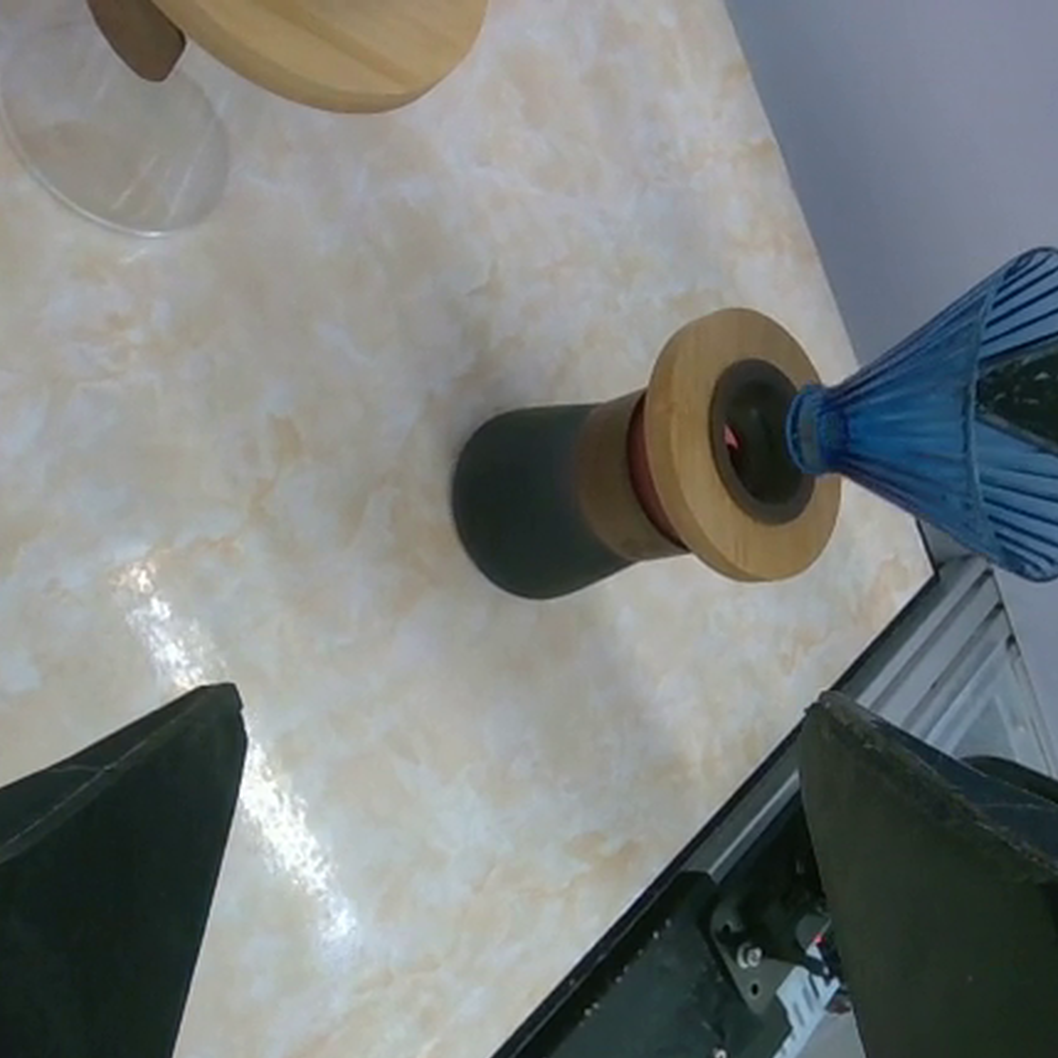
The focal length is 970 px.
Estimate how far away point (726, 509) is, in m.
0.333
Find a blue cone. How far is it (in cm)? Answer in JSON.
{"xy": [898, 430], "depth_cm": 27.6}
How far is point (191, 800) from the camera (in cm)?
12.8
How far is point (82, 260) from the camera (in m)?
0.346
